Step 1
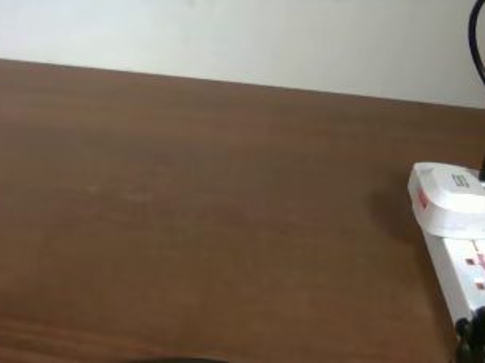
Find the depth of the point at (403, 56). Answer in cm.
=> 60.1
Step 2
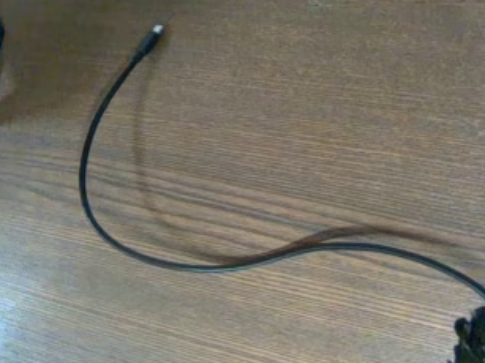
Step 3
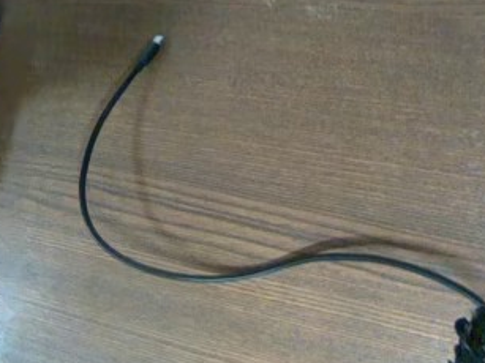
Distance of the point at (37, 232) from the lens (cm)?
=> 37.9
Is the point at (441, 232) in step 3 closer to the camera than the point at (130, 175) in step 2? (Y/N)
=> Y
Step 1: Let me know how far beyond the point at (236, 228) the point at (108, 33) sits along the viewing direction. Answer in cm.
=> 20.5
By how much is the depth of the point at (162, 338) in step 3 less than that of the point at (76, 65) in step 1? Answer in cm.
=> 27.5
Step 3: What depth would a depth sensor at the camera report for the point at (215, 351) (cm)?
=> 33.8
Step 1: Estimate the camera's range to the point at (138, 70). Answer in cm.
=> 62.2
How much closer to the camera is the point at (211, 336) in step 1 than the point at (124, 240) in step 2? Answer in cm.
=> 5.1
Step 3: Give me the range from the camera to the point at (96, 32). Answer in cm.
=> 38.3
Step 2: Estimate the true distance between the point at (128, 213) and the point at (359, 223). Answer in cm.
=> 15.6
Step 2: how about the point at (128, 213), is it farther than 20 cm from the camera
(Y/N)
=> Y
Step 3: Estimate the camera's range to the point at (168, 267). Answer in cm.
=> 35.1
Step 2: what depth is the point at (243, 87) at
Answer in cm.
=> 34.6
